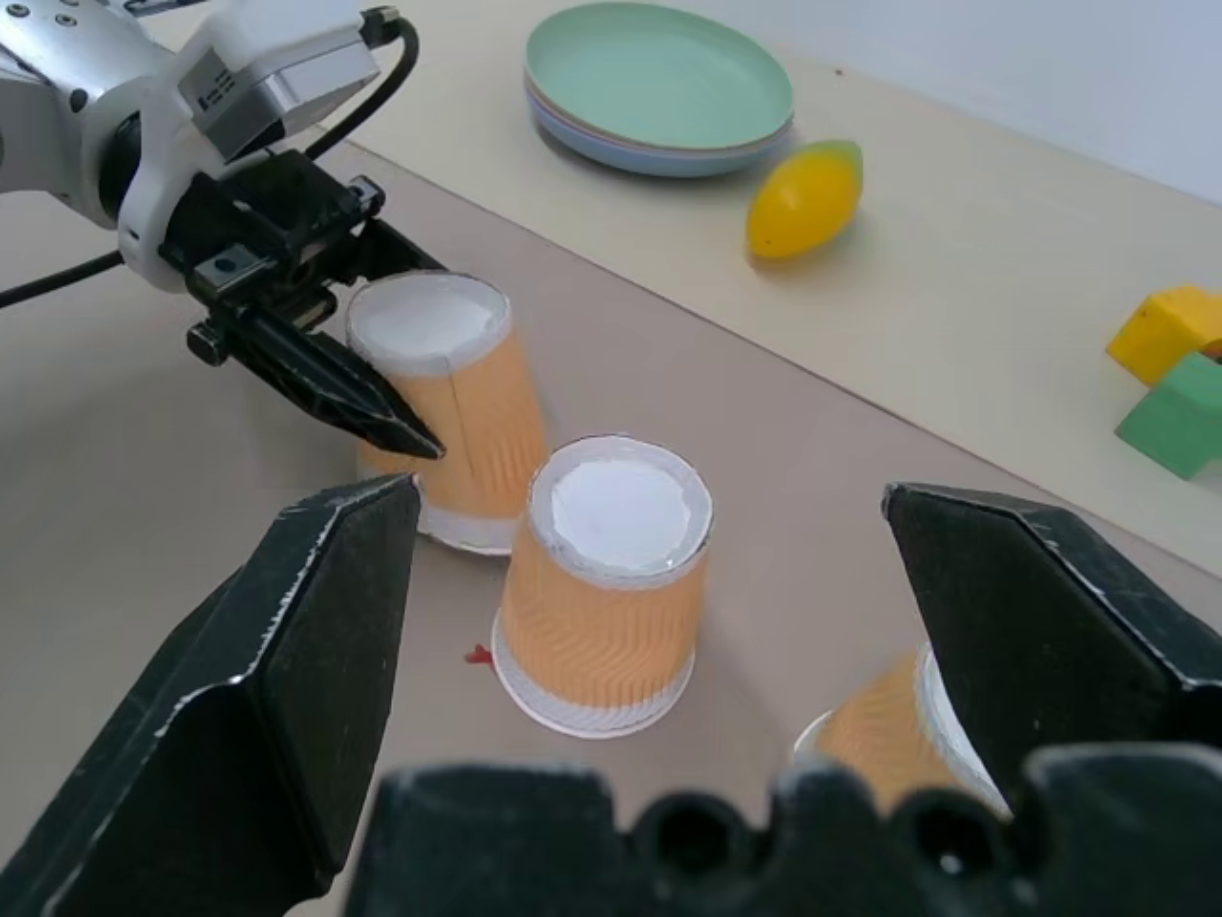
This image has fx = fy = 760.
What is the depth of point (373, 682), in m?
0.080
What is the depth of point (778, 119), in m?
0.523
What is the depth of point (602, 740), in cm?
25.6
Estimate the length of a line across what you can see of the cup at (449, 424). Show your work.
True span: about 9.9 cm
Edges: (436, 272), (460, 546)
Span in pixels = sqrt((460 - 436)^2 + (546 - 272)^2) = 275 px
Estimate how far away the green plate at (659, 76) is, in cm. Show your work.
True span: about 19.0 cm
Edges: (527, 57), (790, 95)
Span in pixels = sqrt((790 - 527)^2 + (95 - 57)^2) = 266 px
Distance from the camera = focal length * true span / span in pixels = 760 * 19.0 / 266 = 54.3 cm
